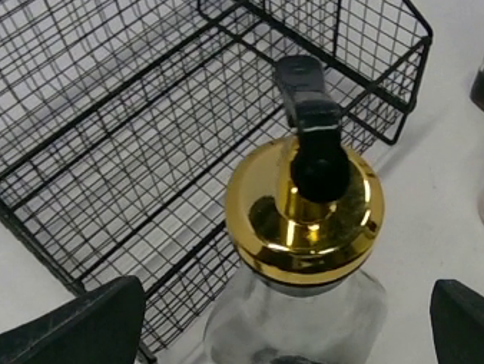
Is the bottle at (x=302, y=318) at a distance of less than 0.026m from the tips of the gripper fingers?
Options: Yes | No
Yes
